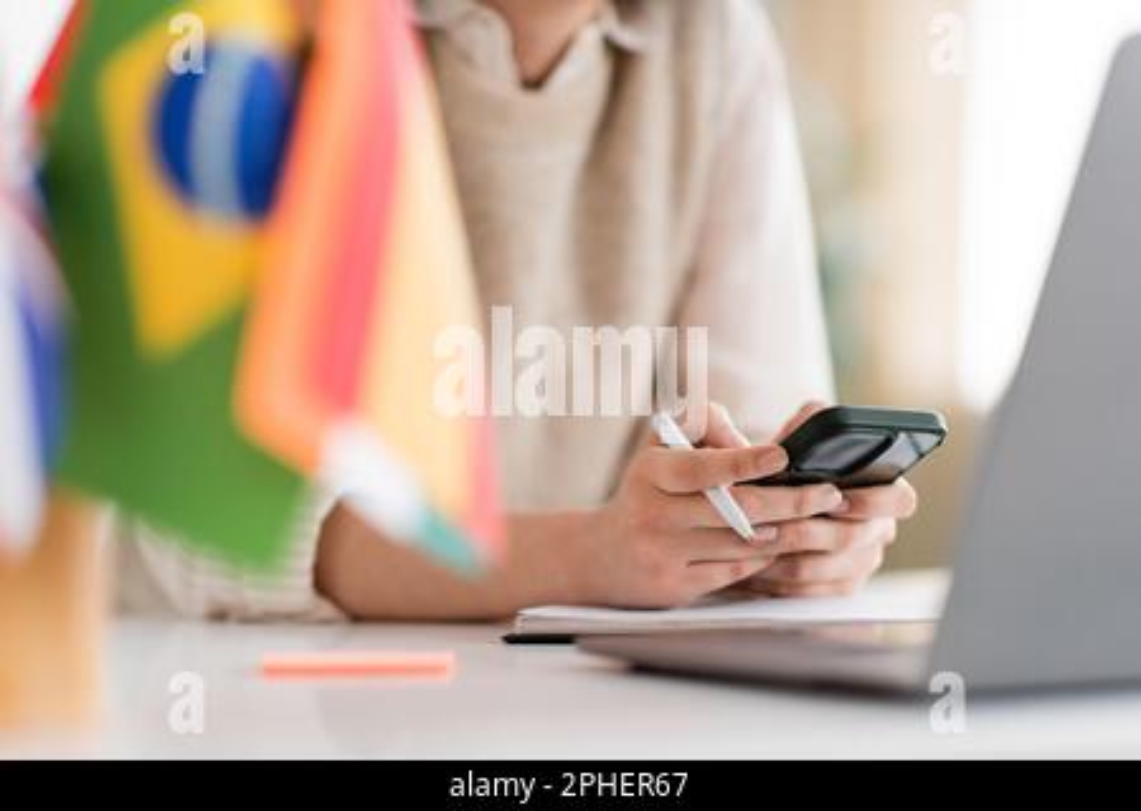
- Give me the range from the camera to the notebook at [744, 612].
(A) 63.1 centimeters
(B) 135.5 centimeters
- B
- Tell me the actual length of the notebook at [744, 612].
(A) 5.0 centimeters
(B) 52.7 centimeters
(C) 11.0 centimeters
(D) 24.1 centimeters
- D
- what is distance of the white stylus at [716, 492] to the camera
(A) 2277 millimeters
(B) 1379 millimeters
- B
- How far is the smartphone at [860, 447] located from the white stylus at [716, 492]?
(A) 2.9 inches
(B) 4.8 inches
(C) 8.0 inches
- B
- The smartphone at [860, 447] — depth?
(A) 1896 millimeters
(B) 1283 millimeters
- B
